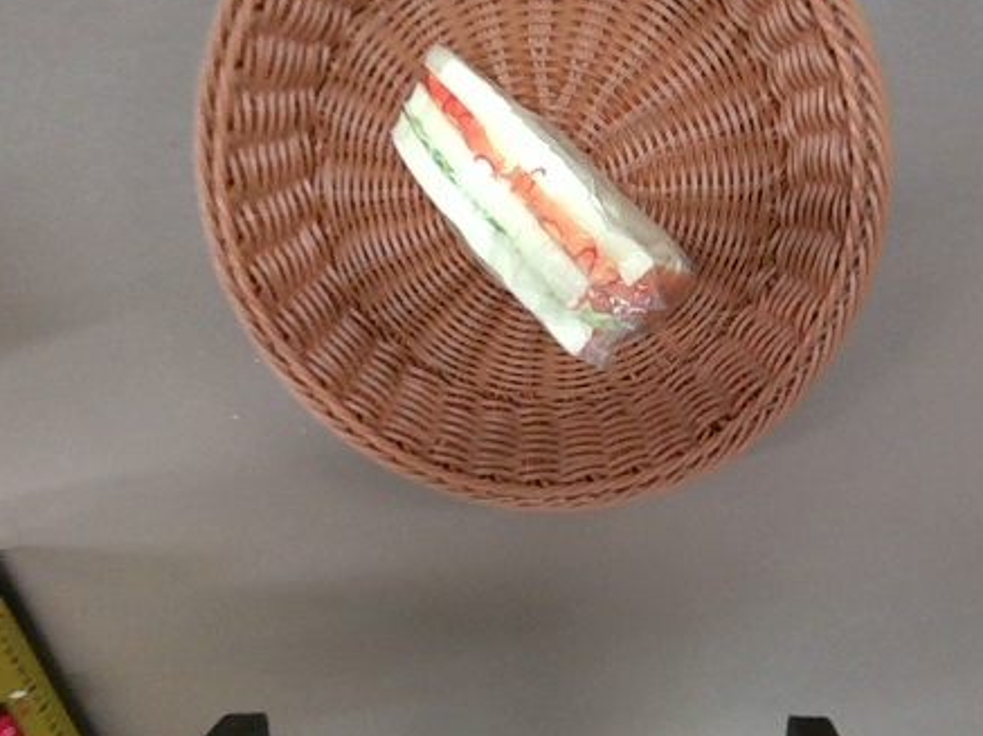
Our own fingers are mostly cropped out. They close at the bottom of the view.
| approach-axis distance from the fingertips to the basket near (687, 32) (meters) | 0.254 |
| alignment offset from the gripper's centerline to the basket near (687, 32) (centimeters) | 5.2 right and 19.6 up |
